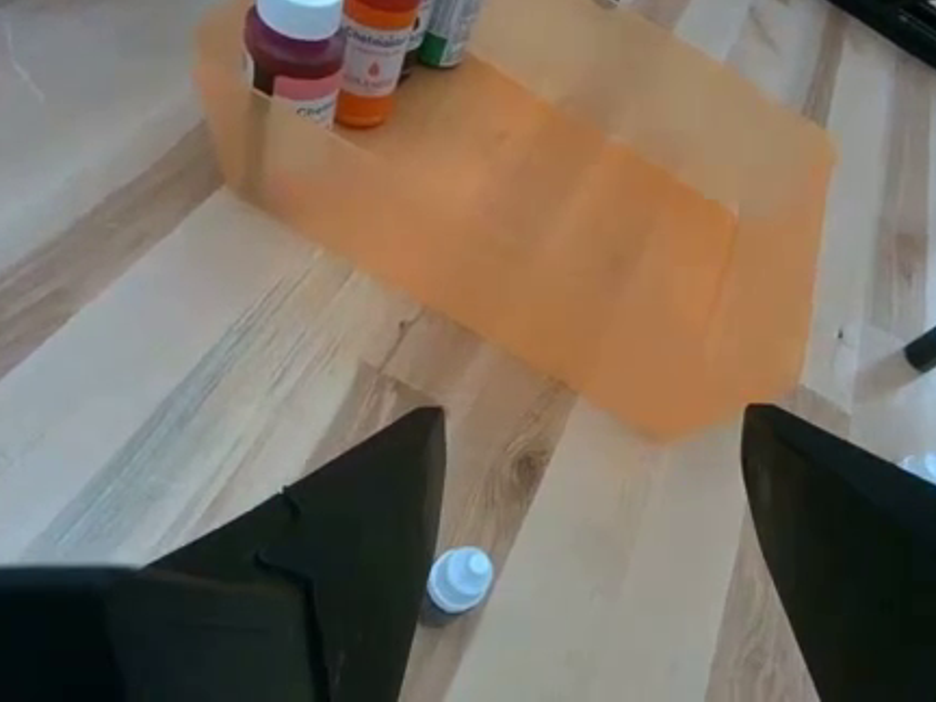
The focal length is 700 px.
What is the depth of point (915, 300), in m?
0.43
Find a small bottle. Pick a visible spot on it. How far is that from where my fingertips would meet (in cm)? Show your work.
Where the fingertips would meet: at (600, 442), depth ≈ 11.0 cm
Small bottle: at (293, 40), depth ≈ 23.7 cm
Ahead = object depth − fingertip depth = 23.7 − 11.0 = 12.7 cm
Right of the fingertips ≈ -9.2 cm
Down from the fingertips ≈ -11.4 cm
Total distance = √(ahead² + right² + down²) = √(12.7² + (-9.2)² + (-11.4)²) = 19.4 cm
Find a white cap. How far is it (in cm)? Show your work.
Location: (460, 573)
Opposite edges: (460, 549), (460, 612)
Apparent size = 612 − 549 = 63 px
Actual size ≈ 1.8 cm
Depth = focal length × actual size ÷ apparent size = 700 × 1.8 ÷ 63 = 20.0 cm
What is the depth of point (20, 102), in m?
0.28
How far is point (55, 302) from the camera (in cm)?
24.4
